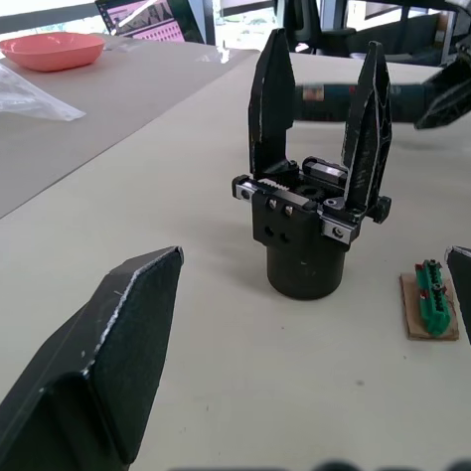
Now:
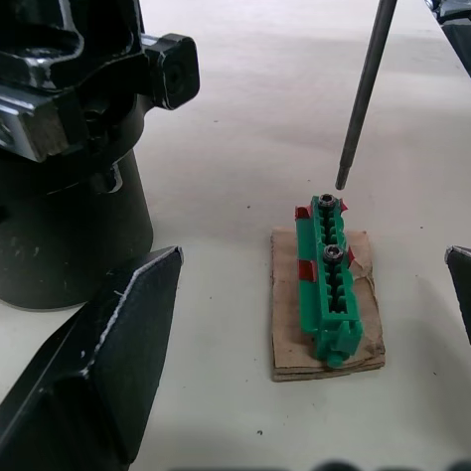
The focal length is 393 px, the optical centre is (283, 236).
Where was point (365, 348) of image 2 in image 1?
[450, 330]
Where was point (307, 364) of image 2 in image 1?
[424, 333]
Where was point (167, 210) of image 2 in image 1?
[346, 259]
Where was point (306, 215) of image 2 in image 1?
[421, 268]
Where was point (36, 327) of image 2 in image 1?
[300, 307]
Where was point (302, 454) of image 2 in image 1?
[423, 365]
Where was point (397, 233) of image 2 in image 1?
hidden
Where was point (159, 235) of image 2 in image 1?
[345, 271]
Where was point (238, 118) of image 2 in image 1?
hidden
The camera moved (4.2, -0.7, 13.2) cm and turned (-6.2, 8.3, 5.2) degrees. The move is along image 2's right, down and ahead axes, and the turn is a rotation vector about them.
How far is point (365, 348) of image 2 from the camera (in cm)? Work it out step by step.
In image 1: (450, 330)
Lens distortion: small
Corrected for the turn = (450, 330) rotated by (6.2, -8.3, -5.2) degrees = (389, 271)
Parallax in y = 271 - 348 = -77 px
Pixels from centre = 271 - 236 = 35 px
Depth = (focal length * move down - pixels from centre * move ahead) / parallax = (393 * (-0.7) - 35 * 13.2) / (-77) = (-275.1 - 462) / (-77) = -737.1 / (-77) = 9.6 cm
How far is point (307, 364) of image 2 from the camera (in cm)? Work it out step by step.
In image 1: (424, 333)
Lens distortion: small
Corrected for the turn = (424, 333) rotated by (6.2, -8.3, -5.2) degrees = (366, 276)
Parallax in y = 276 - 364 = -88 px
Pixels from centre = 276 - 236 = 40 px
Depth = (focal length * move down - pixels from centre * move ahead) / parallax = (393 * (-0.7) - 40 * 13.2) / (-88) = (-275.1 - 528) / (-88) = -803.1 / (-88) = 9.1 cm
